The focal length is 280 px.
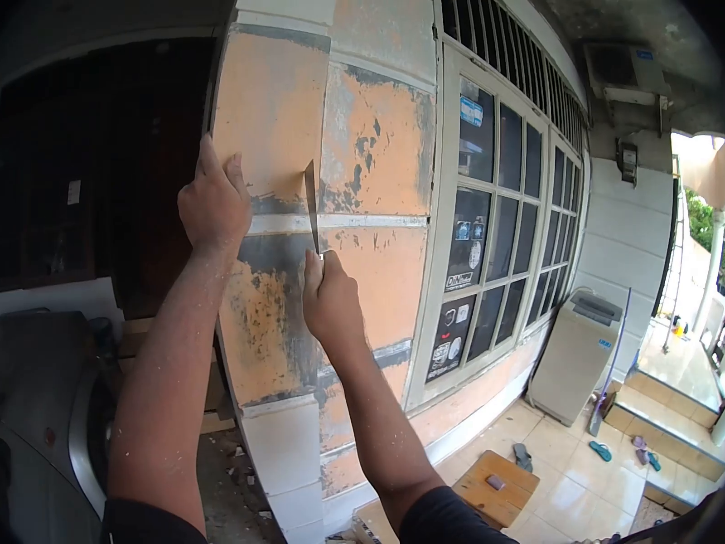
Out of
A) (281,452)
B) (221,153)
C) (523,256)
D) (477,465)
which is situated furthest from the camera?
(523,256)

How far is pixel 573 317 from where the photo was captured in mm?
1403

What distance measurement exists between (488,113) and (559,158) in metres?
0.749

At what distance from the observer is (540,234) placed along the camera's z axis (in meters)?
1.109

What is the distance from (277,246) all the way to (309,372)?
0.238 m

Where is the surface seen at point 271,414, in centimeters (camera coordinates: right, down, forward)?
(-17.0, 26.9, 45.6)

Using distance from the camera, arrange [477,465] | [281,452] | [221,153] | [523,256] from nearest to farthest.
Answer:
1. [221,153]
2. [281,452]
3. [477,465]
4. [523,256]

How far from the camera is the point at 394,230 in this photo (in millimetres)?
592

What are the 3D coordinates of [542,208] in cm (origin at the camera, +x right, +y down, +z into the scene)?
(83.5, -29.4, 106.7)

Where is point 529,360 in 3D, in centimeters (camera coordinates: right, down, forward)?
(119.1, 62.0, 163.6)

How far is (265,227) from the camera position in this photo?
14.66 inches

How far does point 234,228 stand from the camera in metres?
0.302

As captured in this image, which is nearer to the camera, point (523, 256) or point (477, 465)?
point (477, 465)

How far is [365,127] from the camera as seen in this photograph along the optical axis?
1.572ft

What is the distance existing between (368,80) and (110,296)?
7.947 ft

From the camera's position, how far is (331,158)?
46.5 centimetres

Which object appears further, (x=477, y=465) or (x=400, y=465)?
(x=477, y=465)

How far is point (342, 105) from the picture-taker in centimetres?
44.1

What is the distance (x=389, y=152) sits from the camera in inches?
20.77

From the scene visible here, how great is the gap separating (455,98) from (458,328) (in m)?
0.722

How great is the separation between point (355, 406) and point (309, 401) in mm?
228

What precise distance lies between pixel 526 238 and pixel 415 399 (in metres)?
0.813

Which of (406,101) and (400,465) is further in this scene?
(406,101)
